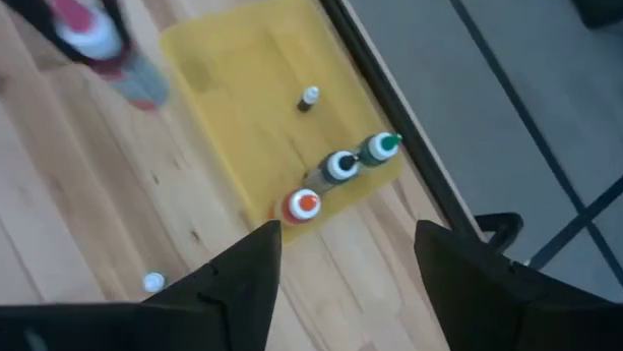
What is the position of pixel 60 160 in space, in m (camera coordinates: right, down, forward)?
(-0.261, -0.016, 0.344)

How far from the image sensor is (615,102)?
2.044 m

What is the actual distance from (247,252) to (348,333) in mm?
363

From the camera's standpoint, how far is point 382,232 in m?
0.435

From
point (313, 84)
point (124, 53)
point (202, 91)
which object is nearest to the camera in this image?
point (124, 53)

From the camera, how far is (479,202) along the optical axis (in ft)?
5.162

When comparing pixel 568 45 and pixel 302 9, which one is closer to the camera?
pixel 302 9

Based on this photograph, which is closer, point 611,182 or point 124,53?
point 124,53

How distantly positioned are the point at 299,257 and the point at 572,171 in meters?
2.043

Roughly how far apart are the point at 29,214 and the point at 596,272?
2.303 metres

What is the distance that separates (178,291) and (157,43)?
0.415 m

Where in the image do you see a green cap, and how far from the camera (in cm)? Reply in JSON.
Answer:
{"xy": [380, 147], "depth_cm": 34.7}

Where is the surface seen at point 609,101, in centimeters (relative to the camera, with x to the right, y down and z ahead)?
(187.8, -46.8, 202.6)

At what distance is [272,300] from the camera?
9.5 cm

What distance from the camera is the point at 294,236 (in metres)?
0.398

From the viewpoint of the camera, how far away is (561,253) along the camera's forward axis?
165.9cm

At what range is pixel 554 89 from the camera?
189.2 cm

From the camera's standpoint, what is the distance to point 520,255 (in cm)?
158.1
